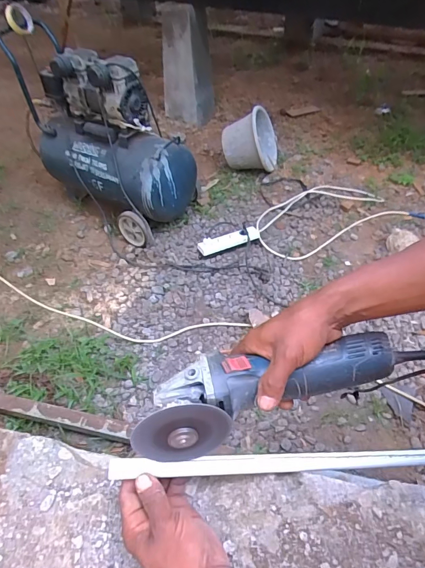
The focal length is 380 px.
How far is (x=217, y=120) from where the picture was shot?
85.77 inches

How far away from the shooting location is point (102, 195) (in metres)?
1.478

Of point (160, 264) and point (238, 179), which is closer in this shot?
point (160, 264)

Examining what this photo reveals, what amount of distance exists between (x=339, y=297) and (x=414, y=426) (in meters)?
0.781

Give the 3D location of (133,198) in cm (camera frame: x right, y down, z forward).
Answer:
(-28.4, -30.2, 137.5)

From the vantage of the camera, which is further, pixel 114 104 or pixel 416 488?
pixel 114 104

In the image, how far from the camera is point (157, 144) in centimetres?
131.6

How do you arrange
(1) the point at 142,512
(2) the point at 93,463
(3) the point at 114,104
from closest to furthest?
(1) the point at 142,512 < (2) the point at 93,463 < (3) the point at 114,104

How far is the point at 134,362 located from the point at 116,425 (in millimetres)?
208

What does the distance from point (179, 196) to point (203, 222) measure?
0.158m

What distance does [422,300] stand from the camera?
0.381 m

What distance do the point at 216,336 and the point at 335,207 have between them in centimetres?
83.4

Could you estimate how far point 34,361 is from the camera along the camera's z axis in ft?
3.578

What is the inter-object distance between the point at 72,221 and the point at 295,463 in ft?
4.664

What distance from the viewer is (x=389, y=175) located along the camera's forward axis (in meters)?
1.785

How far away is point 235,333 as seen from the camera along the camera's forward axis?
46.13 inches

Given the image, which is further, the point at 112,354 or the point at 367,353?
the point at 112,354

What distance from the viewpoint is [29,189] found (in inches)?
68.85

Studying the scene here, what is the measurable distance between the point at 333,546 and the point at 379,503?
69 mm

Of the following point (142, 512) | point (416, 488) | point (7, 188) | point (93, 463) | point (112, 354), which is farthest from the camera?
point (7, 188)

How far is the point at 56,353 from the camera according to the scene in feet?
3.646

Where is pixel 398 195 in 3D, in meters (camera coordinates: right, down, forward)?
(0.815, -0.385, 1.672)

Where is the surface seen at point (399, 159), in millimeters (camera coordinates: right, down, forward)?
(898, -597, 1843)
